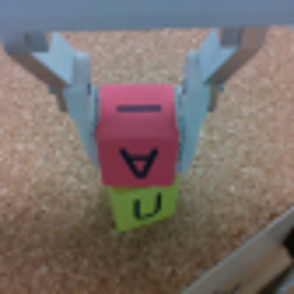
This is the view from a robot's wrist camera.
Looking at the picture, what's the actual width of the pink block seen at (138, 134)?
3.5cm

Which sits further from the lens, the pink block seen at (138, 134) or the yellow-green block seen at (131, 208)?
The yellow-green block

